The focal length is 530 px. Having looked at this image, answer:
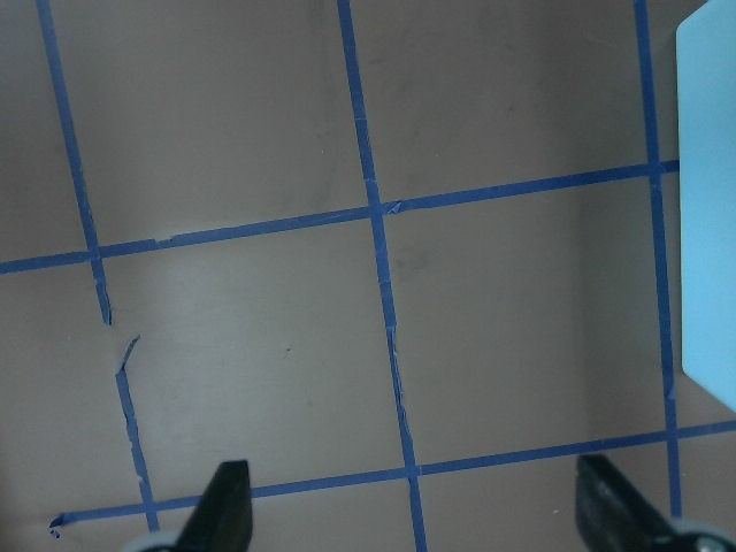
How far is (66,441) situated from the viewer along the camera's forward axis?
1.595ft

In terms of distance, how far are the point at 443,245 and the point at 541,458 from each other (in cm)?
21.7

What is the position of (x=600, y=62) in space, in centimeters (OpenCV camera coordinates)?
(18.5, -17.2, 43.6)

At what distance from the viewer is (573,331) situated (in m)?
0.470

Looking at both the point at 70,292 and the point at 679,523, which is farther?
the point at 679,523

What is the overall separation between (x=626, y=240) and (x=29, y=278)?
0.520 m

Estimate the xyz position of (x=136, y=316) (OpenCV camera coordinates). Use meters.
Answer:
(-0.210, 0.039, 0.469)

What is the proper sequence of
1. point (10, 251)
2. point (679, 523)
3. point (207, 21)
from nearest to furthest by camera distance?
1. point (207, 21)
2. point (10, 251)
3. point (679, 523)

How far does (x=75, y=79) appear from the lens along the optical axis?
0.438 meters

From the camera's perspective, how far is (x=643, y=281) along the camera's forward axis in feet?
1.518

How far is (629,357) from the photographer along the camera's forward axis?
0.473 m

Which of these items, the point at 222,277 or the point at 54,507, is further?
the point at 54,507

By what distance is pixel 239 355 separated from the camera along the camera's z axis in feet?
1.555

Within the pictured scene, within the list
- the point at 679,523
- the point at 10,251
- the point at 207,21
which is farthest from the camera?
the point at 679,523

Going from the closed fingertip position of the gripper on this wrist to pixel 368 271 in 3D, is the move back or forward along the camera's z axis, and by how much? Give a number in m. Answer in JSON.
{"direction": "forward", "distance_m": 0.303}

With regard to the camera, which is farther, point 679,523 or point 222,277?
point 679,523

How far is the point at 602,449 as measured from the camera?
486mm

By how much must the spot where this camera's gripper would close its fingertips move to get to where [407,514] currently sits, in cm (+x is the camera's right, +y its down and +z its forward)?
(2.0, 16.6, 33.7)

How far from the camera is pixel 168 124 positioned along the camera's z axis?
0.444 metres

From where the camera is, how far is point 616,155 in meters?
0.447

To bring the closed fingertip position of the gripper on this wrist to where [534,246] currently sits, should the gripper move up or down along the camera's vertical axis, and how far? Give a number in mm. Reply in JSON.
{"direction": "up", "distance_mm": 82}

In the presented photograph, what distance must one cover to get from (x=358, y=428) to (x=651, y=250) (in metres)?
0.302

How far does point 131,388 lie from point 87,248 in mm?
129

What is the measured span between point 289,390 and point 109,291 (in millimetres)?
180

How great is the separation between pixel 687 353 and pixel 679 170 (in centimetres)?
15.8

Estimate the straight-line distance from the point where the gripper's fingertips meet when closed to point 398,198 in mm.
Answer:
318

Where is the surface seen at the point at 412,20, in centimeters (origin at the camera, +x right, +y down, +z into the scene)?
(3.0, -20.5, 43.1)
